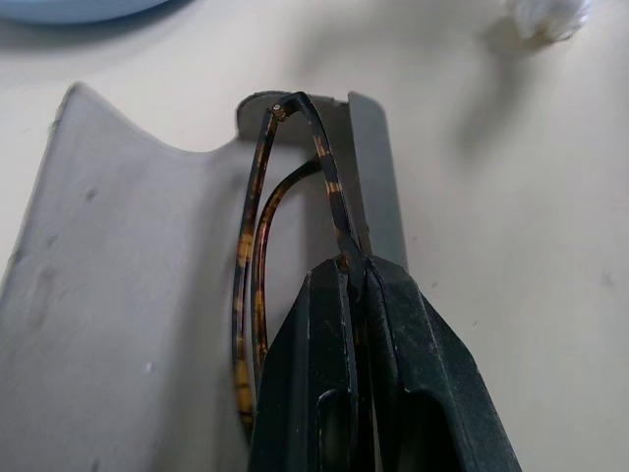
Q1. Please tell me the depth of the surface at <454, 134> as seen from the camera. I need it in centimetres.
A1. Measured from the camera, the surface at <454, 134> is 17.1cm away.

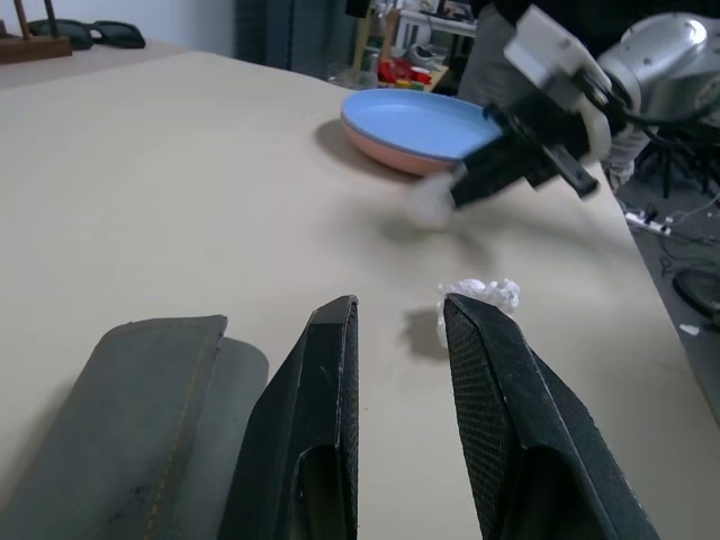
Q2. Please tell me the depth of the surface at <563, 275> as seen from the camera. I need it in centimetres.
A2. Measured from the camera, the surface at <563, 275> is 31.0cm away.

